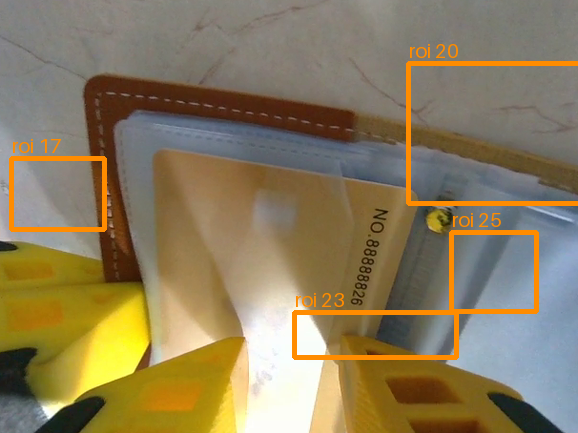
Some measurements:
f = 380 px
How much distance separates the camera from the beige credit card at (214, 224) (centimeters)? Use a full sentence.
The beige credit card at (214, 224) sits 8.4cm from the camera.

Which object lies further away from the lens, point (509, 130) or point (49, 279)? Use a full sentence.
Of point (509, 130) and point (49, 279), the more distant from the viewpoint is point (49, 279).

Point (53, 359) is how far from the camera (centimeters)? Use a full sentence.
The range from the camera to point (53, 359) is 7.0cm.

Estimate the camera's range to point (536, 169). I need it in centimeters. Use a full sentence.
Point (536, 169) has a depth from the camera of 6.6cm.

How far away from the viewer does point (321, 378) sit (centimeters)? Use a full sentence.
Seen from the camera, point (321, 378) lies at a depth of 9.7cm.

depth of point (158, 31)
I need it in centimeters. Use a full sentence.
Seen from the camera, point (158, 31) lies at a depth of 8.5cm.

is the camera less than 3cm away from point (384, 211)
No.

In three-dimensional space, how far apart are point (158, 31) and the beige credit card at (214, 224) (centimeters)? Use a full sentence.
Measured point to point, point (158, 31) and the beige credit card at (214, 224) are 4.6cm apart.

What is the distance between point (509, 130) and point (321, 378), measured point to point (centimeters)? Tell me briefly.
Straight-line distance, point (509, 130) to point (321, 378): 7.2cm.

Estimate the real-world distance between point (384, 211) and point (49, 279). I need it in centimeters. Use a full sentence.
The real-world distance between point (384, 211) and point (49, 279) is approximately 8.3cm.

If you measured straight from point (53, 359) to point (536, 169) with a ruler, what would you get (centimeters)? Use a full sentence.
Taking depth into account, point (53, 359) and point (536, 169) are 9.5cm apart.

